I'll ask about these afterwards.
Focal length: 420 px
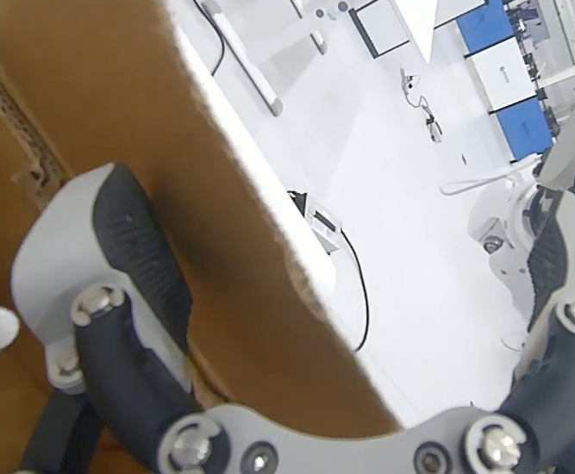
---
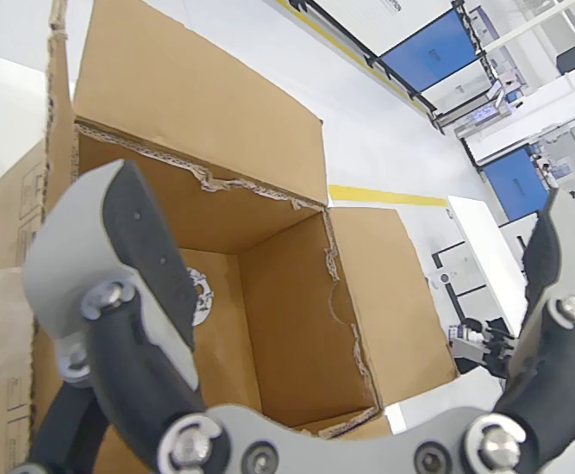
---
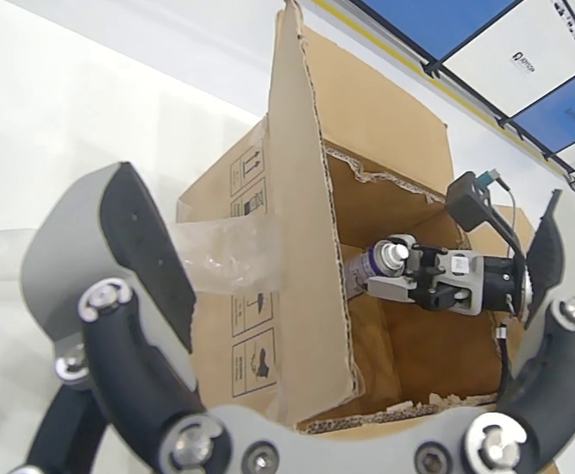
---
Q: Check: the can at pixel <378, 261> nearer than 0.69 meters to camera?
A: yep
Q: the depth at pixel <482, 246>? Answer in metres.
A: 0.49 meters
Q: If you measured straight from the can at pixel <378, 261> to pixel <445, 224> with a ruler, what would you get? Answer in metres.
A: 0.13 meters
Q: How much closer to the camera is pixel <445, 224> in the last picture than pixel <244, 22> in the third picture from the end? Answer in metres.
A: 1.09 meters
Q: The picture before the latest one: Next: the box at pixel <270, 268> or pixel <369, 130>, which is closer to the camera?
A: the box at pixel <270, 268>
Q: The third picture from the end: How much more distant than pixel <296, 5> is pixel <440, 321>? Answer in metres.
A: 0.53 meters
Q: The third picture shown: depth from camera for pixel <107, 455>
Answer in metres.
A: 0.33 meters
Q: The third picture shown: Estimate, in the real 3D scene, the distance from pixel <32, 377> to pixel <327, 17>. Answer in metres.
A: 2.46 meters
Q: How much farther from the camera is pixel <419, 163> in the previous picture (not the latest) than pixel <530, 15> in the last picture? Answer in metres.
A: 1.47 meters
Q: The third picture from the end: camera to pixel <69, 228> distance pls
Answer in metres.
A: 0.09 meters
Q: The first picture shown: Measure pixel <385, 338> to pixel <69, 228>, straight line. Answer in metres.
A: 1.96 meters
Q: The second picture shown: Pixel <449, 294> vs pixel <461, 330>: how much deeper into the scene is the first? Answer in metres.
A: 2.48 meters
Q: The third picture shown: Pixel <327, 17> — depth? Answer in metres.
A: 2.30 meters
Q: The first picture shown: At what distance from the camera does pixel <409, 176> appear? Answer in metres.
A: 2.69 meters
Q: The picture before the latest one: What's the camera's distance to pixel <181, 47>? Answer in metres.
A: 0.36 meters
